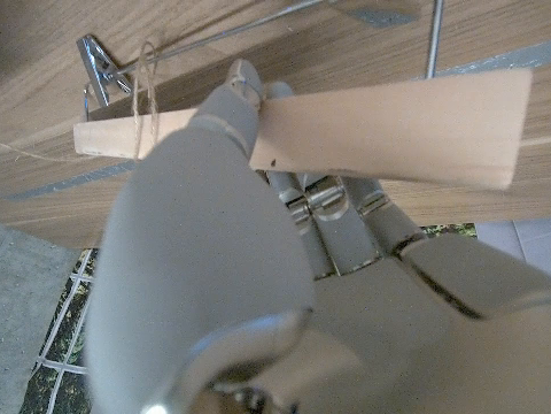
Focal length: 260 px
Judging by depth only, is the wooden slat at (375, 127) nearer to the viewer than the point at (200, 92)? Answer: Yep.
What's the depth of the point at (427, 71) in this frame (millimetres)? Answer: The camera is 210 mm from the point at (427, 71).
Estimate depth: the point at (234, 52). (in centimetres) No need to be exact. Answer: 22 cm from the camera.
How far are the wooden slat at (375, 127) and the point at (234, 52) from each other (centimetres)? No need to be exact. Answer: I'd say 17 cm.
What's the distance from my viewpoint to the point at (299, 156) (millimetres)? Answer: About 114 mm from the camera.
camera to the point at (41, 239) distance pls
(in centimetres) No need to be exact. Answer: 75 cm or so.
